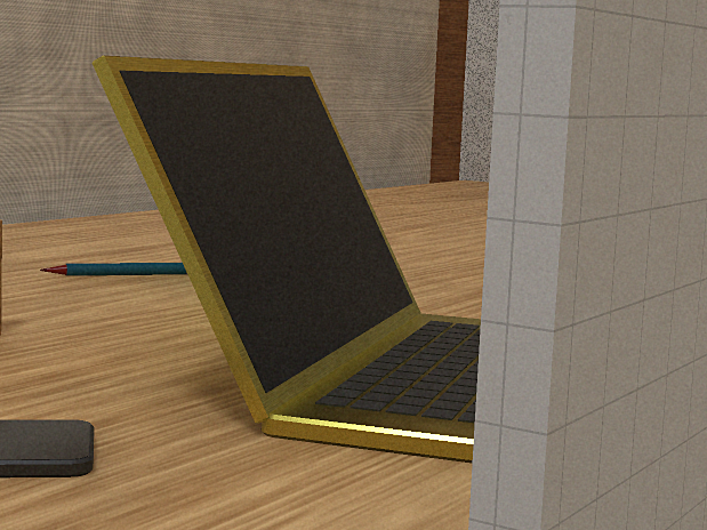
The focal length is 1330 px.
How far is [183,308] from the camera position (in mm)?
1021

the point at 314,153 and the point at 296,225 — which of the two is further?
the point at 314,153

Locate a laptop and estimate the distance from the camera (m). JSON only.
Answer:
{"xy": [294, 258], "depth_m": 0.795}

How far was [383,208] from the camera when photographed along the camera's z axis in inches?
73.24

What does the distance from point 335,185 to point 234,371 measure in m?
0.276

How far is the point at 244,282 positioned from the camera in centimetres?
71.4

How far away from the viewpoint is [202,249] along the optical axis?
0.683m

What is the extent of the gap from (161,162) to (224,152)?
0.286ft

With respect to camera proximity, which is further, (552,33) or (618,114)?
(618,114)

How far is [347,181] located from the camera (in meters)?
0.954

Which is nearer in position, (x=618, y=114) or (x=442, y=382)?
(x=618, y=114)

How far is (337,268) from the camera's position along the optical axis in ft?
2.810

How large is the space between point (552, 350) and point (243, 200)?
1.472ft

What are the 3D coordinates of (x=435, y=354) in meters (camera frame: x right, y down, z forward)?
(0.051, 0.056, 0.835)

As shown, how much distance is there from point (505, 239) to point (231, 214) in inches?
16.38

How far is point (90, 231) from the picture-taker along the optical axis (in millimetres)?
1465

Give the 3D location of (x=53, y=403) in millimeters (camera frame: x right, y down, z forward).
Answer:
(-163, 75, 721)

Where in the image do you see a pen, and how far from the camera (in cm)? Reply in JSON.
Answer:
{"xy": [118, 268], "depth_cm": 116.2}

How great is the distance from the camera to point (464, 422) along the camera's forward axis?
0.677 m
